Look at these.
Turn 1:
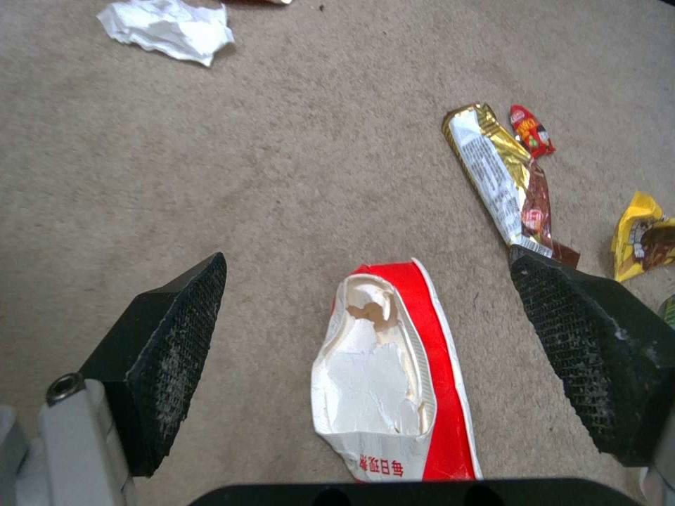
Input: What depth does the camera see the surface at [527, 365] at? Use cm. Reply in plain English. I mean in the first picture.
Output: The depth is 29.2 cm.
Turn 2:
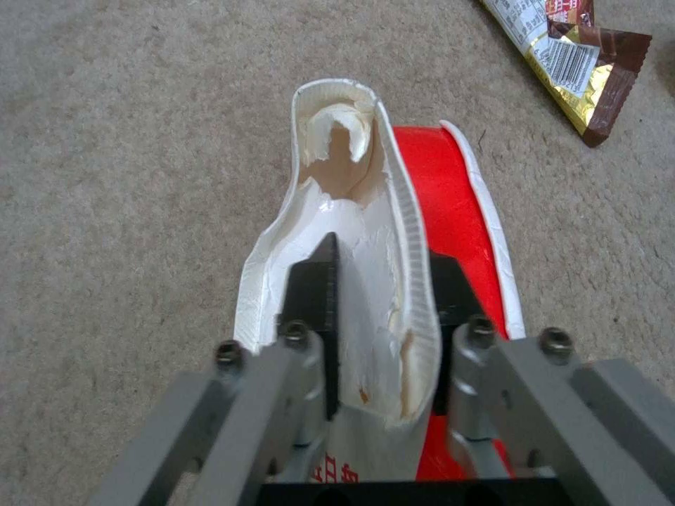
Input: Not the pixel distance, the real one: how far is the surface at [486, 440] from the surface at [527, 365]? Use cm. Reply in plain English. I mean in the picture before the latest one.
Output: My estimate is 7.1 cm.
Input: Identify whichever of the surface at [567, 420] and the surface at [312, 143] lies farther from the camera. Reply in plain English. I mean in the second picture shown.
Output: The surface at [312, 143] is further.
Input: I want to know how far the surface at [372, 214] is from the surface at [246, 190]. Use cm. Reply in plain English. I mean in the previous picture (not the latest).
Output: roughly 12.1 cm
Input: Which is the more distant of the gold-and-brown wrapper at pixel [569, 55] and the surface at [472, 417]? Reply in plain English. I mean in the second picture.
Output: The gold-and-brown wrapper at pixel [569, 55] lies farther out.
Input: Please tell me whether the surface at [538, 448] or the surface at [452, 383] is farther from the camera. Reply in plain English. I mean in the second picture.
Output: It would be the surface at [452, 383].
